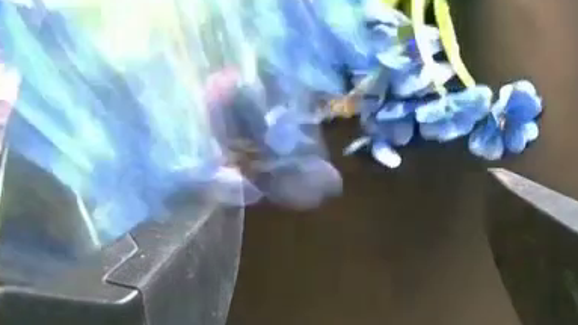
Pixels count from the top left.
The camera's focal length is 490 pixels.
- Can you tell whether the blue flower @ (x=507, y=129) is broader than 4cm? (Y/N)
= N
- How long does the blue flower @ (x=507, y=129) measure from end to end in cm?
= 3.8
